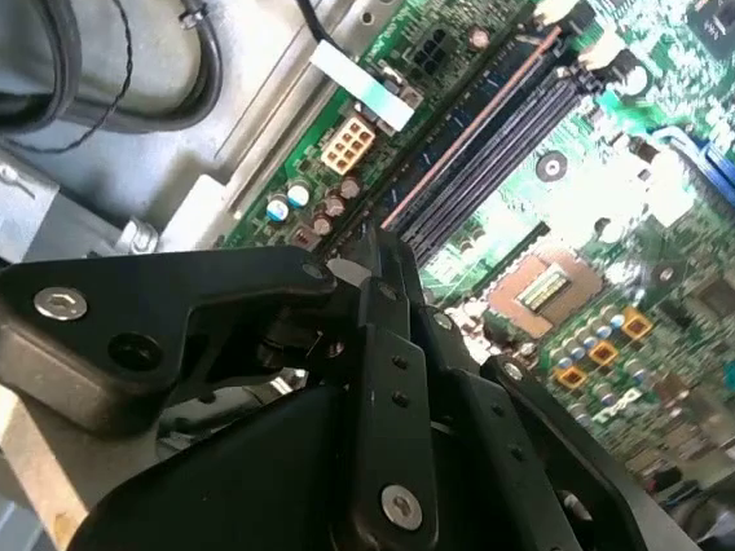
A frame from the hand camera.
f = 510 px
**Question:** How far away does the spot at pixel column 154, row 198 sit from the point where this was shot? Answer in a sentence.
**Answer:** In camera coordinates, the spot at pixel column 154, row 198 has a depth of 20.9 centimetres.

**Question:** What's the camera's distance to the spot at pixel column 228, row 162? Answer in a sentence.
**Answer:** Looking through the camera, the spot at pixel column 228, row 162 is about 20.2 centimetres away.

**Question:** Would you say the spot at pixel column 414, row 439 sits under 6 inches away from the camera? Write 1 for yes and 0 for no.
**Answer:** 1

